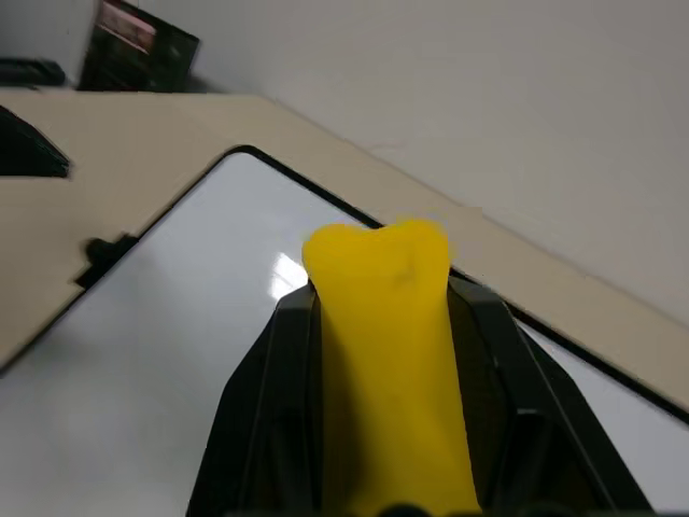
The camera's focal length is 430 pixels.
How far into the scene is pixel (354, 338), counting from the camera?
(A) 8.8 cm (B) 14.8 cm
A
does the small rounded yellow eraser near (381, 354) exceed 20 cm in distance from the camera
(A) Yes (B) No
B
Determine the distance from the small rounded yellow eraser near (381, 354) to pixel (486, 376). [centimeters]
2.3 cm
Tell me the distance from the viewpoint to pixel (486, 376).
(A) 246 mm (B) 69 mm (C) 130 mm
B
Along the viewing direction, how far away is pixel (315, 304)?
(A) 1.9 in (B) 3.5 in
B
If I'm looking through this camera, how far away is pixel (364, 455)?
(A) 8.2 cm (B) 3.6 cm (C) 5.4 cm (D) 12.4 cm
A
